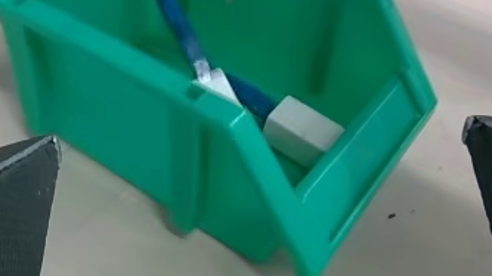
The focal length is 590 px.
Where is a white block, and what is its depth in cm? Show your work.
Location: (297, 132)
Endpoints: (286, 155), (313, 111)
Size in pixels = sqrt((313 - 286)^2 + (155 - 111)^2) = 52 px
Physical size ≈ 2.4 cm
Depth = focal length * physical size / size in pixels = 590 * 2.4 / 52 = 27.2 cm
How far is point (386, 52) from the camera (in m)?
0.252
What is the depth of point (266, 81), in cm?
29.2
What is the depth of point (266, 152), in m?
0.191
